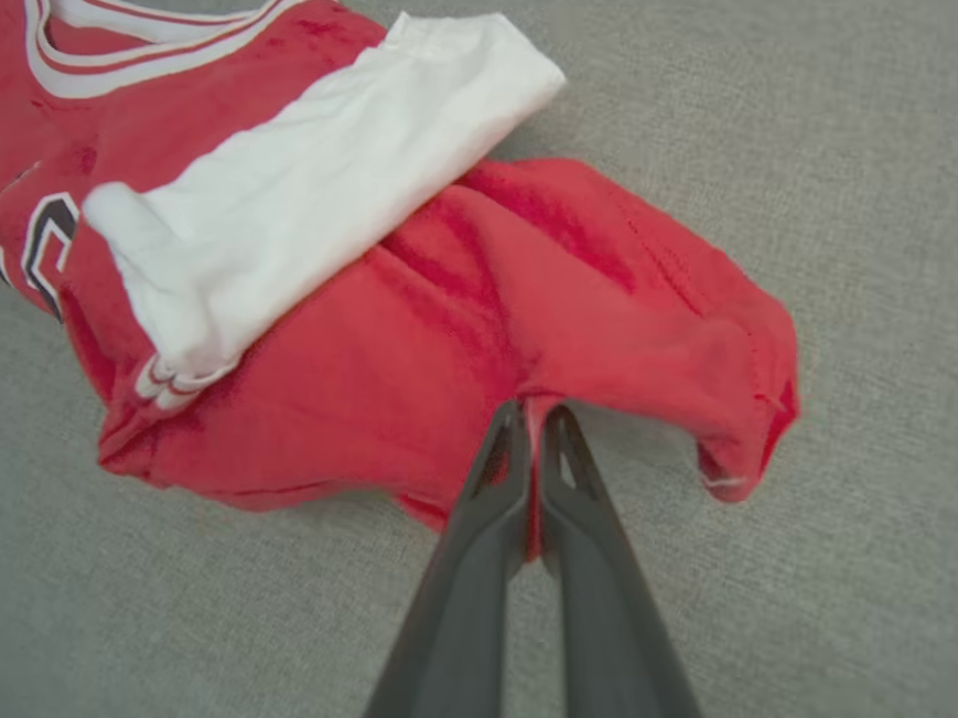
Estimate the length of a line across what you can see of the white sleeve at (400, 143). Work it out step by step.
Real size ≈ 13.3 cm
Edges: (129, 298), (548, 59)
Size in pixels = √((548 − 129)² + (298 − 59)²) = 482 px
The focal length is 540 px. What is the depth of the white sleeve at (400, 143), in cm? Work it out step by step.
Distance from the camera = focal length × real size / size in pixels = 540 × 13.3 / 482 = 14.9 cm
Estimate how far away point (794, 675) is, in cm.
14.4
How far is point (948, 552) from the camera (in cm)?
14.9
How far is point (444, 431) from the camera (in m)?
0.135
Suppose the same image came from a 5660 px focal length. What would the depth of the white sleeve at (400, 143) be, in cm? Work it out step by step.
Distance from the camera = focal length × real size / size in pixels = 5660 × 13.3 / 482 = 156.2 cm
